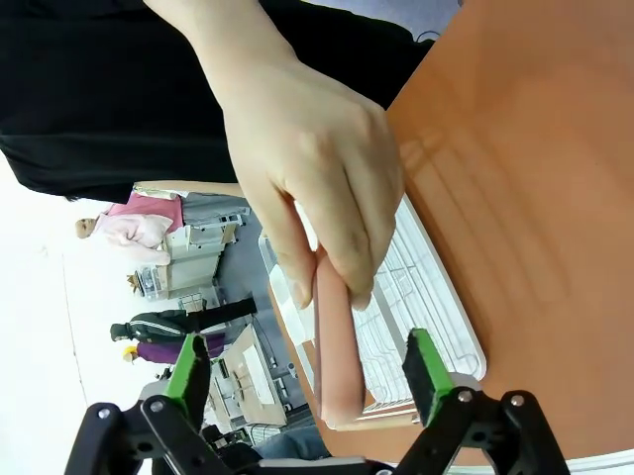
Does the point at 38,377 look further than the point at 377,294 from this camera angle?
Yes

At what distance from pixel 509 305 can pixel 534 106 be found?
24.8 cm

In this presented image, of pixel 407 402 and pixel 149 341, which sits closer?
pixel 407 402

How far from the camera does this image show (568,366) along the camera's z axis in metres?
0.340

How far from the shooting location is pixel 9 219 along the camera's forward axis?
394.4 cm

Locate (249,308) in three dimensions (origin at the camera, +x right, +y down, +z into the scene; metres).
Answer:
(-0.875, 0.812, 4.473)

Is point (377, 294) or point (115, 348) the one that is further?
point (115, 348)

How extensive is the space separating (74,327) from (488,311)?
222.51 inches

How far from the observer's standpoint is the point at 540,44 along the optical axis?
0.305 metres

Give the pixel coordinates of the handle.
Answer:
(335, 337)

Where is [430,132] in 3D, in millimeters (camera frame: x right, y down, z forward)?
(162, -162, 487)

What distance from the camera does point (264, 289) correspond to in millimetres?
4068

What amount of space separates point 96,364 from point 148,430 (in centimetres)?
551.2

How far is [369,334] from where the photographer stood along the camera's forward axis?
28.16 inches

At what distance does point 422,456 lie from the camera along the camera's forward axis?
7.6 centimetres

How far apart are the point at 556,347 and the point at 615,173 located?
0.705ft

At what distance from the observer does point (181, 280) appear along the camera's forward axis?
5.591 m

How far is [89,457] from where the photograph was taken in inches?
2.83
